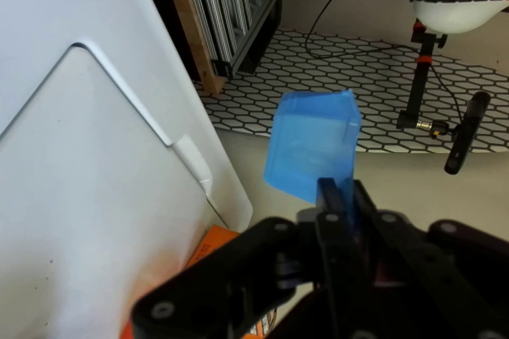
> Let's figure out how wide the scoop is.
4.4 cm
